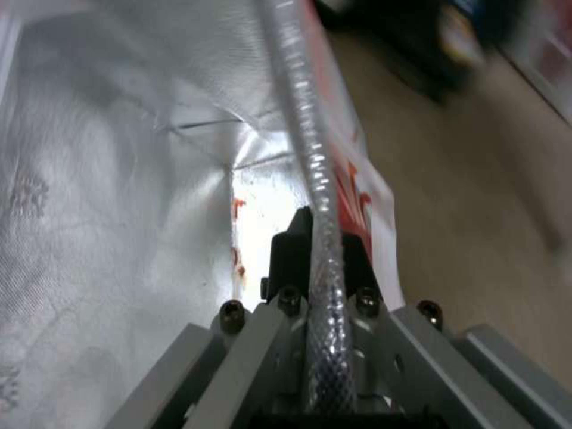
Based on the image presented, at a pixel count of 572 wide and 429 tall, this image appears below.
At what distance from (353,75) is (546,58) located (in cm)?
62.5

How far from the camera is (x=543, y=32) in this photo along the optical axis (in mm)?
889

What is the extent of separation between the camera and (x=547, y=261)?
651mm

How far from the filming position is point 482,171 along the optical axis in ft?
2.449

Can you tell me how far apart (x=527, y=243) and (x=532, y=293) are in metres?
0.101

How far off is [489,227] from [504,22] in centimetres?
58.6

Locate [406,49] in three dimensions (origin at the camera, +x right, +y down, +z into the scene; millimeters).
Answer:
(357, -371, 848)

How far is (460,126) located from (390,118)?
211 mm

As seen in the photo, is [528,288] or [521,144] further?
[521,144]

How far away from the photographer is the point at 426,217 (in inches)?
26.02

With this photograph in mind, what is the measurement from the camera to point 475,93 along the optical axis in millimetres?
879

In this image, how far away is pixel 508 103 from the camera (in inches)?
34.77

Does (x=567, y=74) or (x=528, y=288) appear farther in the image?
(x=567, y=74)

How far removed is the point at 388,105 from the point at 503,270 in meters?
0.416

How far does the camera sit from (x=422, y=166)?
0.728m

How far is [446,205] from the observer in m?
0.683

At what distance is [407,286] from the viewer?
0.574 meters

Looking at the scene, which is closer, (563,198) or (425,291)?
(425,291)

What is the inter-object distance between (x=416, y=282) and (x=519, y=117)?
61.7 centimetres

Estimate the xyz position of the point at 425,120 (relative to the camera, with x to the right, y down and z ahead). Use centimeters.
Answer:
(39.1, -20.2, 80.4)

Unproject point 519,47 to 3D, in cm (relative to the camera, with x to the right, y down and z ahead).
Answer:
(77.7, -42.0, 94.4)
